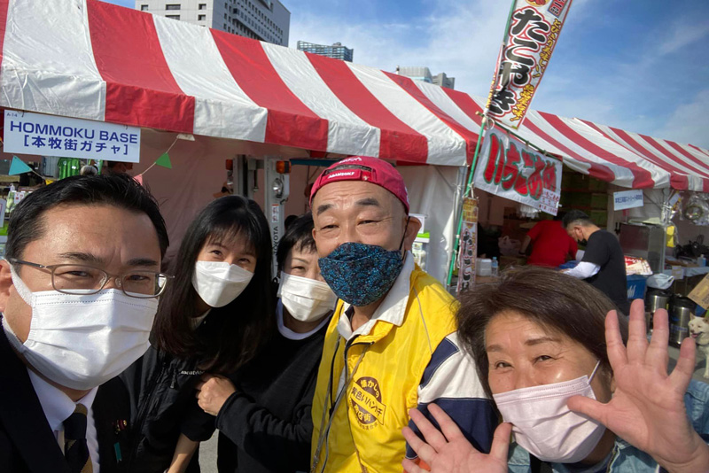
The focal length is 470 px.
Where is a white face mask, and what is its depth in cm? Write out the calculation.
Position in the image: (82, 334)
Edges: (8, 336), (148, 332)
Span in pixels = √((148 - 8)² + (336 - 332)²) = 140 px
Real span ≈ 13.3 cm
Depth = focal length × real span / span in pixels = 470 × 13.3 / 140 = 44.6 cm
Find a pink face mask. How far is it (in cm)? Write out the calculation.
Position in the image: (551, 420)
Edges: (493, 397), (600, 438)
Span in pixels = √((600 - 493)² + (438 - 397)²) = 115 px
Real span ≈ 11.1 cm
Depth = focal length × real span / span in pixels = 470 × 11.1 / 115 = 45.4 cm
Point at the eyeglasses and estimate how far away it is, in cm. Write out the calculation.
Position in the image: (99, 279)
Edges: (11, 263), (165, 286)
Span in pixels = √((165 - 11)² + (286 - 263)²) = 156 px
Real span ≈ 14.8 cm
Depth = focal length × real span / span in pixels = 470 × 14.8 / 156 = 44.6 cm
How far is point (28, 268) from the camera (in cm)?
43.9
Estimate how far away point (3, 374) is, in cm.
38.7
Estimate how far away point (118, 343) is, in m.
0.465
